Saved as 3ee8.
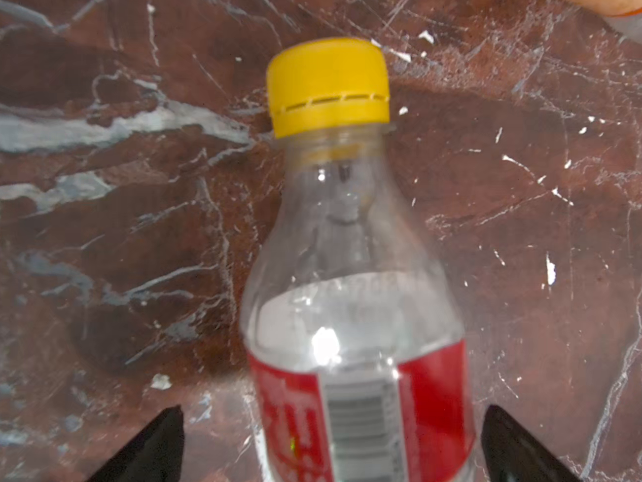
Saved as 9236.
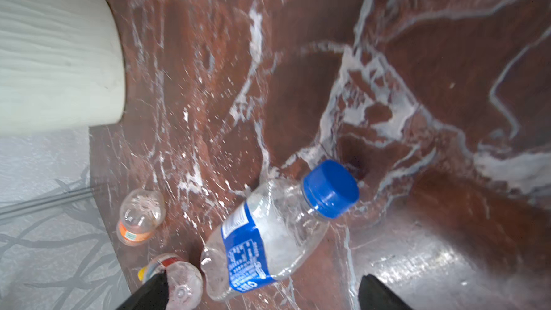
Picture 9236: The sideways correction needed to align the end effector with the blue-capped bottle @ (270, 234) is 0.009 m right.
